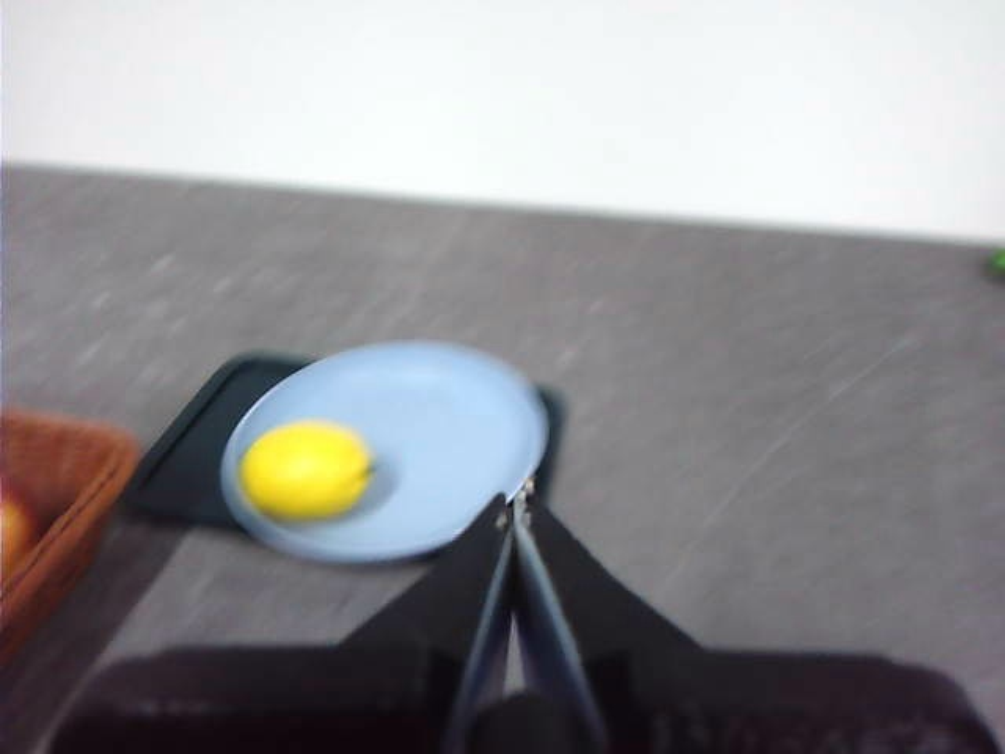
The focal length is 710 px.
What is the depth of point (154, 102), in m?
0.82
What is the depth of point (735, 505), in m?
0.46
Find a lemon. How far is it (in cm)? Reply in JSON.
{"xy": [305, 470], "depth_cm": 39.8}
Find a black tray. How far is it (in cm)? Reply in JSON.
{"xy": [176, 479], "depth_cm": 46.3}
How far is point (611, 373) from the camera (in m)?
0.57
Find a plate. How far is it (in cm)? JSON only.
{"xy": [451, 423], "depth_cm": 50.0}
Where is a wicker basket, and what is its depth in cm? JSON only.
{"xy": [71, 467], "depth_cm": 42.0}
